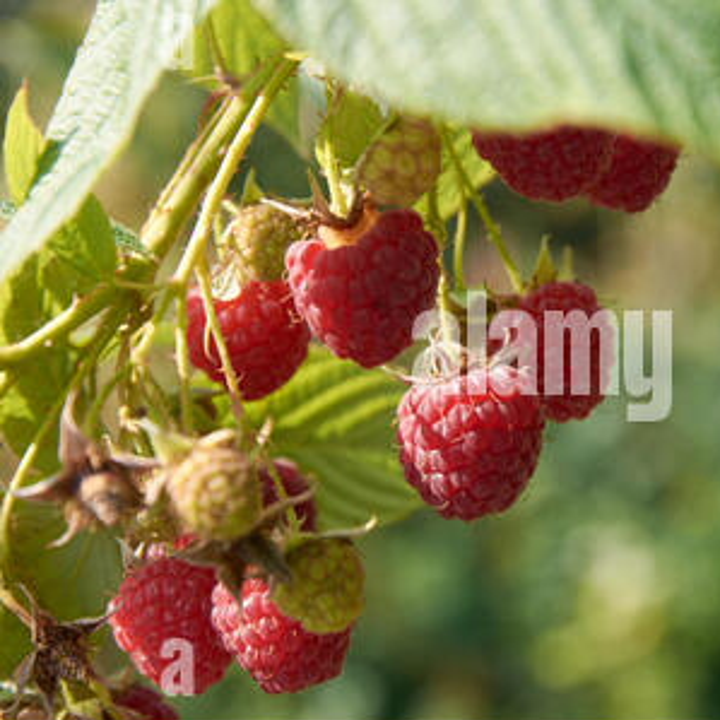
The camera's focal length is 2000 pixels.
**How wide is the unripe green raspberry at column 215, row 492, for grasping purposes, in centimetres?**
approx. 1.2 cm

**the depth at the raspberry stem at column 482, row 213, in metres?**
approx. 0.295 m

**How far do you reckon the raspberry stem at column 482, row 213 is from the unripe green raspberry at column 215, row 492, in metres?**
approx. 0.066 m

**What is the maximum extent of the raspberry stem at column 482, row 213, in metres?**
approx. 0.028 m

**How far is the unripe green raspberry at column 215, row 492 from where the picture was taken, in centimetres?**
approx. 25.2 cm

